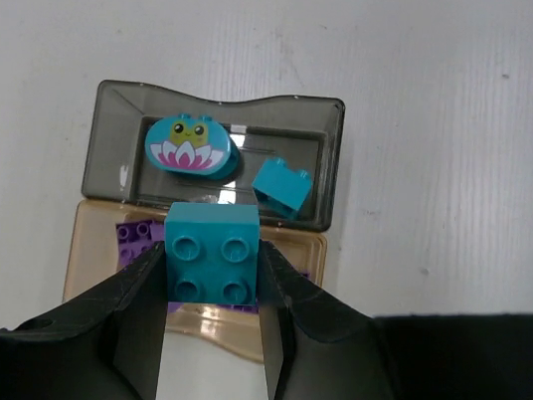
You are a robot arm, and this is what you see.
When the lego at pixel 281,188 is moved to the amber bin at pixel 231,329, is the motion up or down in the image?
1: up
2: down
2: down
Is the lego at pixel 281,188 too wide relative to a 10 mm gripper opening?
1: Yes
2: No
1: Yes
